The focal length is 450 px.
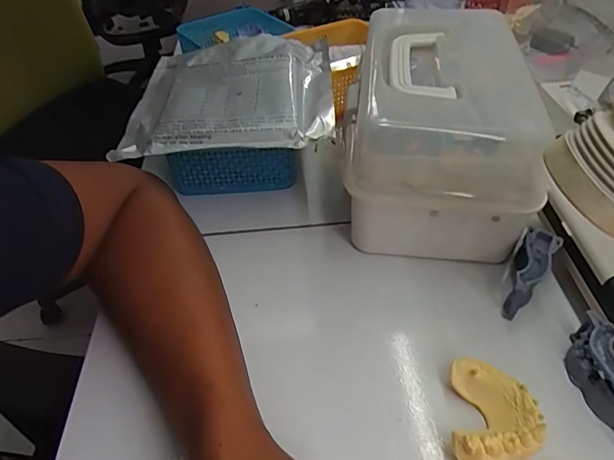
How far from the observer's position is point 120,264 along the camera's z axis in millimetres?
325

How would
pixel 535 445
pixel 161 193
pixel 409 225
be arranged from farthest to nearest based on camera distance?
pixel 409 225
pixel 161 193
pixel 535 445

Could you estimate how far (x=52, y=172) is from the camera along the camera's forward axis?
305 mm

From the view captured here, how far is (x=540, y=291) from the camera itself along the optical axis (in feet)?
1.214

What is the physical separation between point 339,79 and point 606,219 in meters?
0.365

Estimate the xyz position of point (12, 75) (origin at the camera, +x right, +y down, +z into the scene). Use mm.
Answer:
(-714, -374, 1097)

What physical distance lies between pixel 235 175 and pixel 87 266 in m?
0.171

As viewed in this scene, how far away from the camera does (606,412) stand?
293 mm

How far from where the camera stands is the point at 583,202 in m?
0.219

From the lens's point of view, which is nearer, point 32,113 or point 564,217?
point 564,217

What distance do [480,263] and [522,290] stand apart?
2.43 inches

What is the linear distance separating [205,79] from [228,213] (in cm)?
14.0

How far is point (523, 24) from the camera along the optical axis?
1.949 feet

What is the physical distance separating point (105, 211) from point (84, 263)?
1.57 inches

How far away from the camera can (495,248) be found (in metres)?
0.380

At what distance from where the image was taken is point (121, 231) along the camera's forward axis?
32.9 cm

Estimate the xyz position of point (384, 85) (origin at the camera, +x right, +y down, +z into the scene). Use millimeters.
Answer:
(63, -118, 371)

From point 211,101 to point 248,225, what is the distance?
0.123 metres

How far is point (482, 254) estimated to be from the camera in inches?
15.19

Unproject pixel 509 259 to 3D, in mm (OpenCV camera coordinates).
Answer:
(176, 26, 394)

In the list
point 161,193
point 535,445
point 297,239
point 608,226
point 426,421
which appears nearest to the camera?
point 608,226

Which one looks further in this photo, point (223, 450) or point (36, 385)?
point (36, 385)

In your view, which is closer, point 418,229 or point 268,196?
point 418,229
